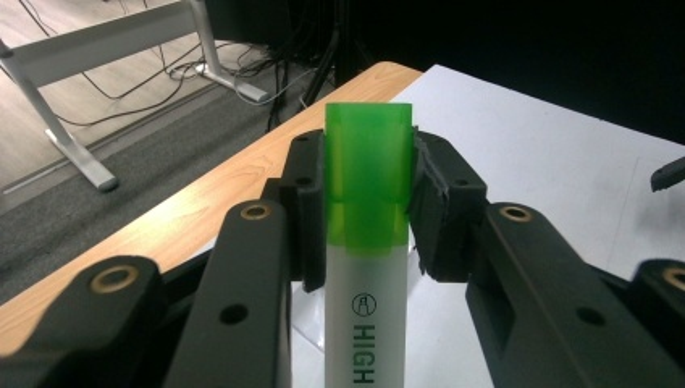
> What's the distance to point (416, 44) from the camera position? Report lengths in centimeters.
It's roughly 121.3 centimeters from the lens.
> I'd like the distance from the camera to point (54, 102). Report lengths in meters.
Close to 1.589 meters.
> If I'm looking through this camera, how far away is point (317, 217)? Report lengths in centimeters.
Around 8.4 centimeters.
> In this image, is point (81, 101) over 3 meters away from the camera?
No
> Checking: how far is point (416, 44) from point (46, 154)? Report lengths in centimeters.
It comes to 146.4 centimeters.
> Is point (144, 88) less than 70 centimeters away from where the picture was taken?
No
